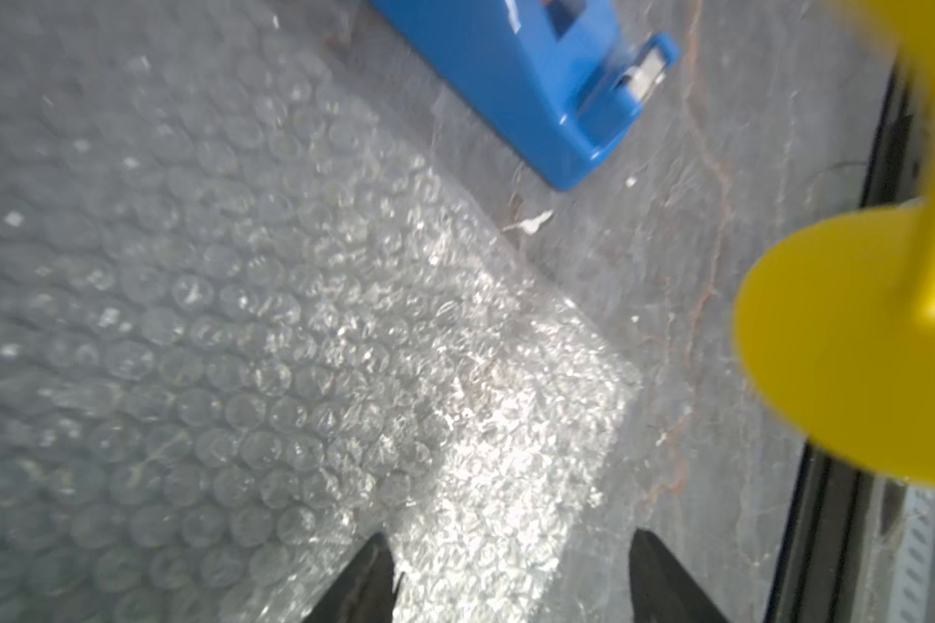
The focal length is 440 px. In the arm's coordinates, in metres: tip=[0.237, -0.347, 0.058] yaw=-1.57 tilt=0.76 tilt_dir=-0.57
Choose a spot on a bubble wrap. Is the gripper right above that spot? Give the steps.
Bubble wrap: pixel (231, 352)
Where the gripper would land: (437, 490)
Gap right in the image ≈ -0.060 m
Gap up in the image ≈ 0.041 m
Image right, in the arm's axes = (cos(yaw), sin(yaw)) = (cos(-1.57), sin(-1.57)) = (0.001, -1.000)
Image up, in the arm's axes = (-sin(yaw), cos(yaw)) = (1.000, 0.001)
Move = gap right × image right + gap up × image up = -0.060 × (0.001, -1.000) + 0.041 × (1.000, 0.001) = (0.041, 0.060) m
New position = tip + move = (0.237, -0.347) + (0.041, 0.060) = (0.278, -0.287) m
Length of the move = √(0.041² + 0.060²) = 0.073 m
Lined up (within 0.02 m)? 0.073 ≥ 0.02, so no
